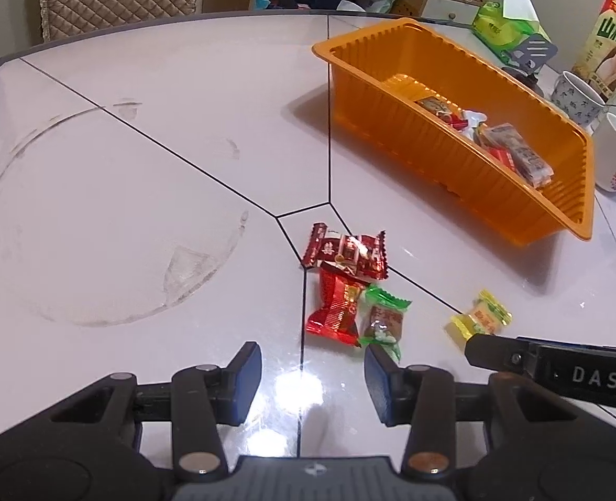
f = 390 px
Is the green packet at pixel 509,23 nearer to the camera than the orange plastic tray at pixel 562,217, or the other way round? the orange plastic tray
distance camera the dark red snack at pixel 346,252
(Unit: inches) 9.9 inches
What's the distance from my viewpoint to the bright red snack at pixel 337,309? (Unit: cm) 22.4 centimeters
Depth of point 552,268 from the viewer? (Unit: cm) 31.3 centimeters
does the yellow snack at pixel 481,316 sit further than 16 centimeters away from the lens yes
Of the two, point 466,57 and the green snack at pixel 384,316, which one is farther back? point 466,57
